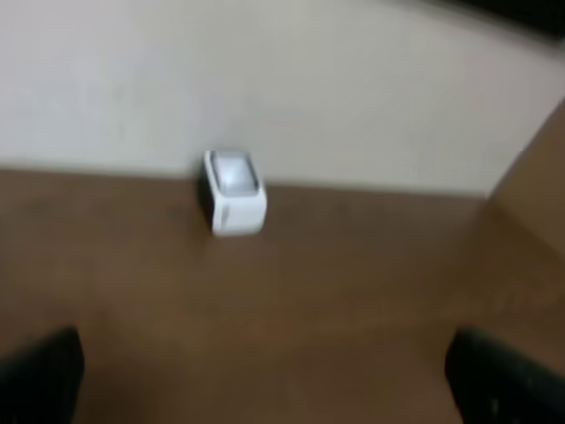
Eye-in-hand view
**Question:** Which is nearest the camera out of the point at (379, 144) and the point at (108, 165)?
**Answer:** point at (108, 165)

**Question:** how far is it the point at (108, 165) to the scanner at (233, 191)
[inches] Number only.
**Answer:** 9

**Question:** Where along the depth axis is the scanner at (233, 191), counting from the camera? [inches] Number only.
**Answer:** 23

